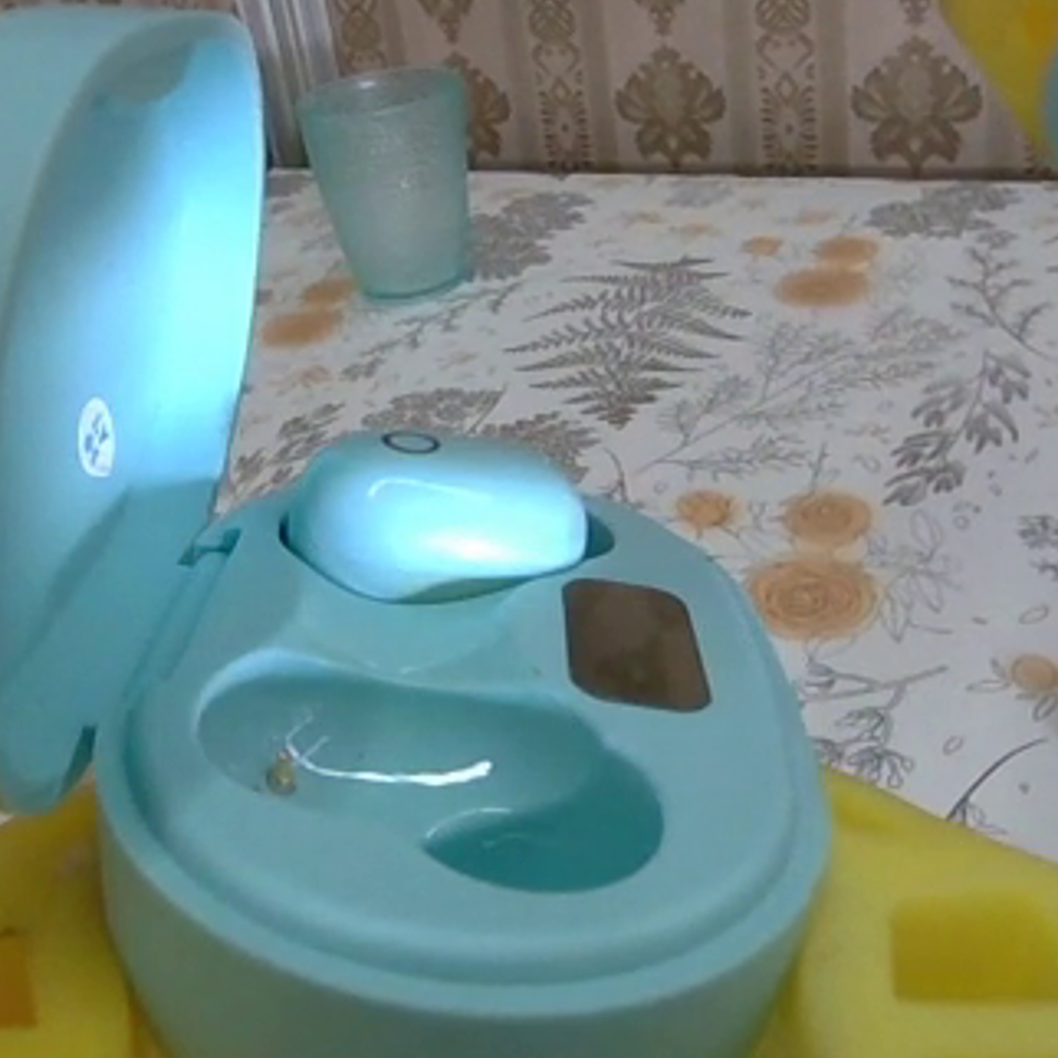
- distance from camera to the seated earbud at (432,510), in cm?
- Approx. 8.5 centimetres.
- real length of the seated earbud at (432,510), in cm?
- Approx. 2.1 centimetres.
